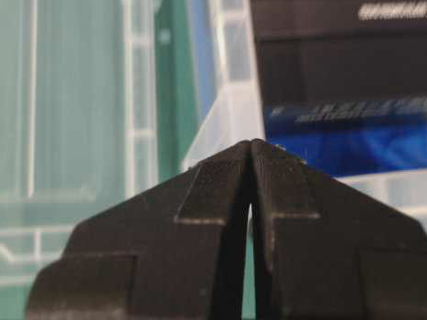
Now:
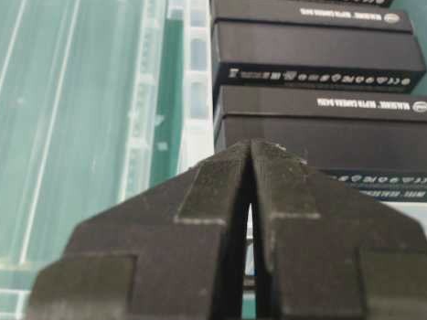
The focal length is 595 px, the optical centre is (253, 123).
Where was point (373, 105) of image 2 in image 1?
[422, 12]
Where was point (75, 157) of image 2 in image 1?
[68, 61]
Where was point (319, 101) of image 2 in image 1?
[362, 12]
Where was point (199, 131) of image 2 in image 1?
[242, 96]
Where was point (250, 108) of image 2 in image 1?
[284, 27]
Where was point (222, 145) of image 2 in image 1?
hidden
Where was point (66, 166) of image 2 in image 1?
[59, 74]
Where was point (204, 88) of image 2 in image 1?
[241, 35]
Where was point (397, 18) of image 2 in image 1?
out of view
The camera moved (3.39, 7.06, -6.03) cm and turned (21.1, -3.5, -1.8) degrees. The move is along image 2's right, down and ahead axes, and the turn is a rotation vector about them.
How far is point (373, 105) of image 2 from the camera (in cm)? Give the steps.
Same point in image 1: (422, 12)
Lens distortion: small
Corrected for the turn = (422, 12) rotated by (-21.1, 3.5, 1.8) degrees = (463, 240)
Disparity in y = 240 − 105 = 135 px
Pixels from centre = 240 − 123 = 117 px
Depth = (focal length × move down − pixels from centre × move ahead) / disparity = (595 × 7.06 − 117 × (-6.03)) / 135 = (4200.7 − (-705.51)) / 135 = 4906.21 / 135 = 36.3 cm
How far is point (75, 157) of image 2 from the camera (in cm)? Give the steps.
Same point in image 1: (68, 61)
Lens distortion: small
Corrected for the turn = (68, 61) rotated by (-21.1, 3.5, 1.8) degrees = (101, 278)
Disparity in y = 278 − 157 = 121 px
Pixels from centre = 278 − 123 = 155 px
Depth = (focal length × move down − pixels from centre × move ahead) / disparity = (595 × 7.06 − 155 × (-6.03)) / 121 = (4200.7 − (-934.65)) / 121 = 5135.35 / 121 = 42.4 cm
